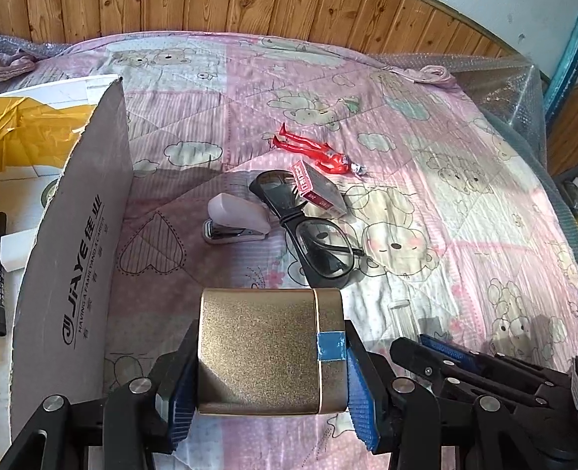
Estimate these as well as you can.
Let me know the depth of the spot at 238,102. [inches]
16.3 inches.
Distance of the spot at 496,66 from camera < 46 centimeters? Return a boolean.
false
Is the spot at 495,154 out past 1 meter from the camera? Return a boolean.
false
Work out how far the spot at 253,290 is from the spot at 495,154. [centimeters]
About 68.9 centimeters.
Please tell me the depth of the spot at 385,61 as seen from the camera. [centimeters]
64.8 centimeters from the camera.
